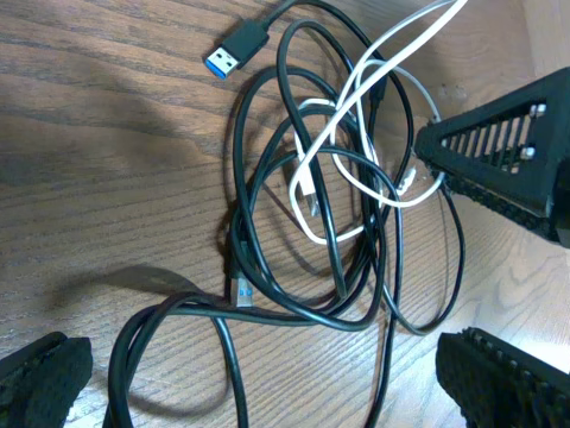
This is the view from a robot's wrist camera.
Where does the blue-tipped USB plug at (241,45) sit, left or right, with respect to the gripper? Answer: left
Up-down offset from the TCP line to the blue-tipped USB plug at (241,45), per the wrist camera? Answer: up 63 millimeters
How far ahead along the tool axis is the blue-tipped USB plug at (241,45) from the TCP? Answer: about 139 millimeters
